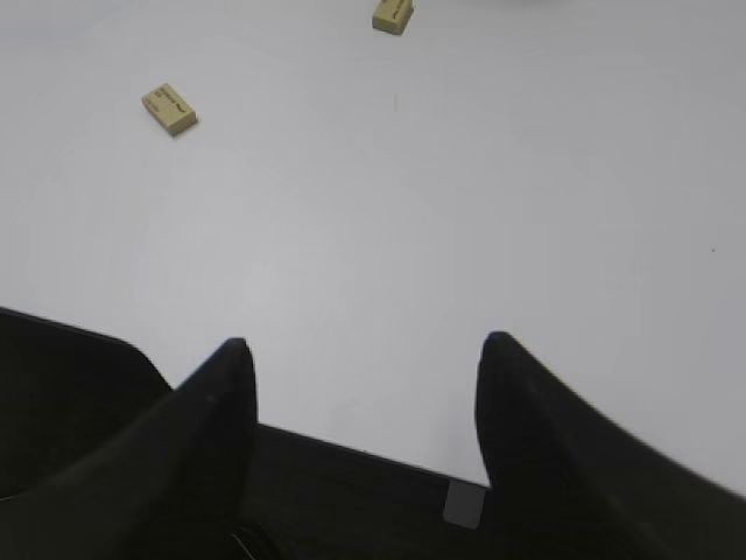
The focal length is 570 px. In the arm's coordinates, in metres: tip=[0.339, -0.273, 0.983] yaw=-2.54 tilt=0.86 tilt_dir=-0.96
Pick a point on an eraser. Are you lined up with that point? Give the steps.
Eraser: pixel (164, 104)
Where the gripper would land, going straight down: (369, 470)
Error right in the image ≈ -0.131 m
Error up in the image ≈ 0.227 m
Image right, in the arm's axes = (cos(yaw), sin(yaw)) = (cos(-2.54), sin(-2.54)) = (-0.824, -0.566)
Image up, in the arm's axes = (-sin(yaw), cos(yaw)) = (0.566, -0.824)
Move = error right · image right + error up · image up = -0.131 · (-0.824, -0.566) + 0.227 · (0.566, -0.824) = (0.236, -0.113) m
New position = tip + move = (0.339, -0.273) + (0.236, -0.113) = (0.575, -0.386) m
Distance to move = √(0.236² + (-0.113)²) = 0.262 m
Lined up (within 0.02 m)? 0.262 ≥ 0.02, so no
